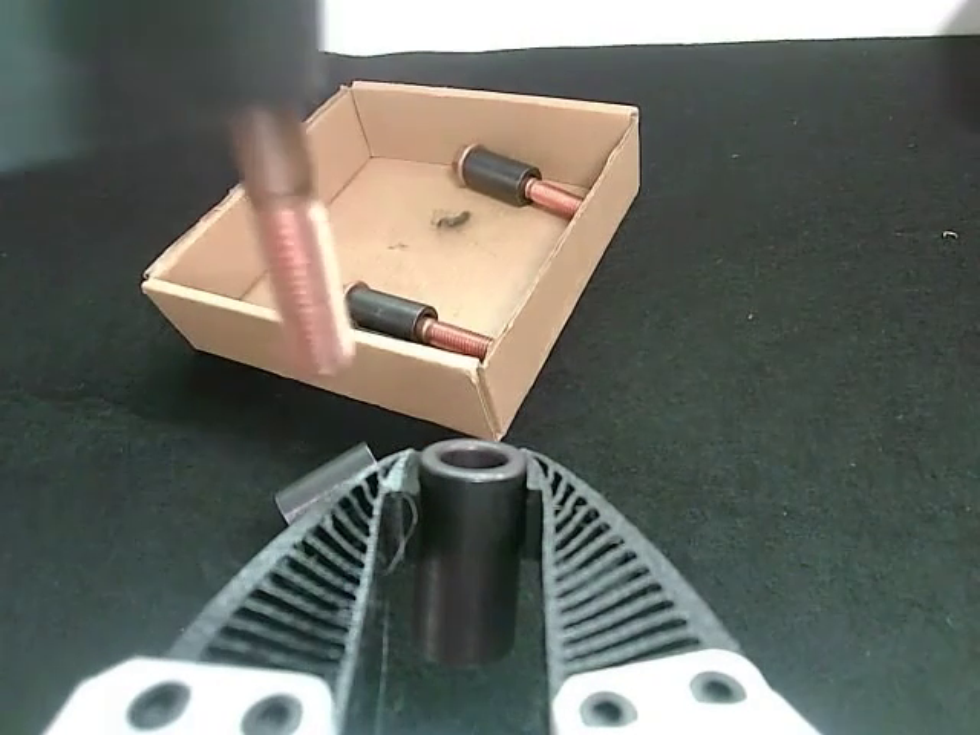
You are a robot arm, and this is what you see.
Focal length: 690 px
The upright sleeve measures two centimetres across.
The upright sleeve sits twelve centimetres from the camera.
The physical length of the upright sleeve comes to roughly four centimetres.
